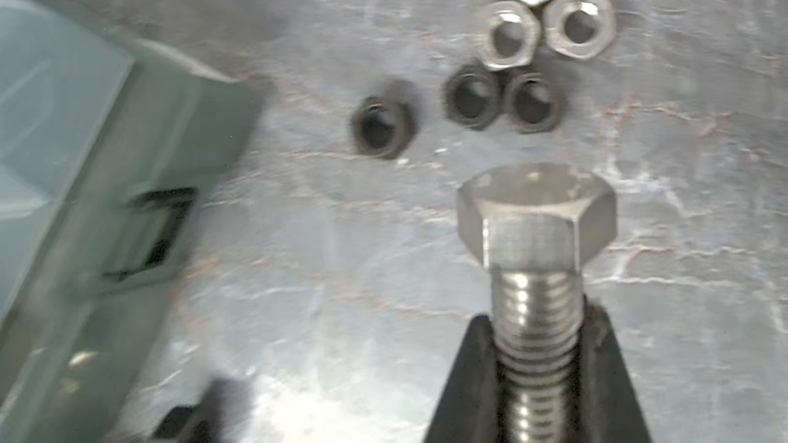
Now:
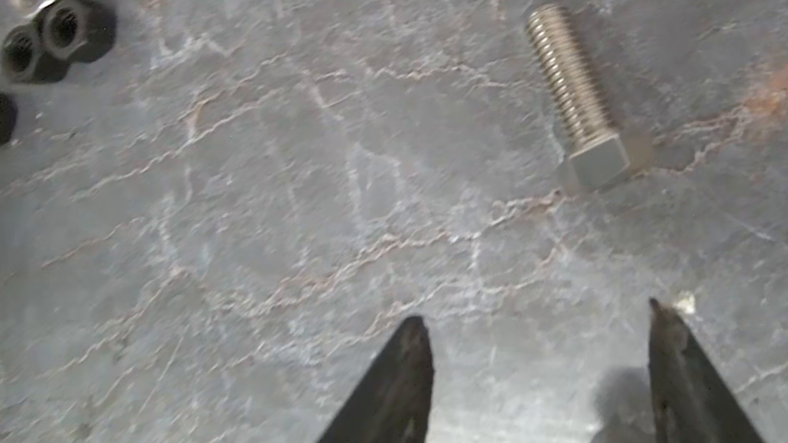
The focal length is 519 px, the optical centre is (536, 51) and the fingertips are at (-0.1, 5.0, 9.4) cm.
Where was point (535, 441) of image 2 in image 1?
out of view
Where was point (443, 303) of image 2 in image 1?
out of view
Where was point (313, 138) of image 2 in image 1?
[759, 355]
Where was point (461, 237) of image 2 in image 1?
out of view
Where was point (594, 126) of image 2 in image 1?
out of view
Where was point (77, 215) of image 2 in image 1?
[456, 279]
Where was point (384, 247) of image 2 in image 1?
out of view
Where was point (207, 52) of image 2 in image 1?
[662, 199]
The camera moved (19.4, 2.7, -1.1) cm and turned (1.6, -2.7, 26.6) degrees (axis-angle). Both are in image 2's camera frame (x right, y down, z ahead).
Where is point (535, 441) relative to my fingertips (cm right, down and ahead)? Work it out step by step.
In image 1: out of view, so can't triangulate
Depth by eye ≈ 14.8 cm
Right of the camera ≈ 0.0 cm
Down from the camera ≈ 10.5 cm
From the fingertips = (right, down, depth) - fingertips = (0.0, 10.5, 14.8) - (-0.1, 5.0, 9.4) = (0.1, 5.5, 5.4) cm
Between the fingers? no
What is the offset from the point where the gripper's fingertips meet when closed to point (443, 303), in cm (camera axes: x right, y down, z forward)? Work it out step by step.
In image 1: out of view, so can't triangulate
Depth by eye ≈ 15.9 cm
Right of the camera ≈ -2.9 cm
Down from the camera ≈ 7.3 cm
From the fingertips = (right, down, depth) - fingertips = (-2.9, 7.3, 15.9) - (-0.1, 5.0, 9.4) = (-2.8, 2.3, 6.5) cm
Between the fingers? no
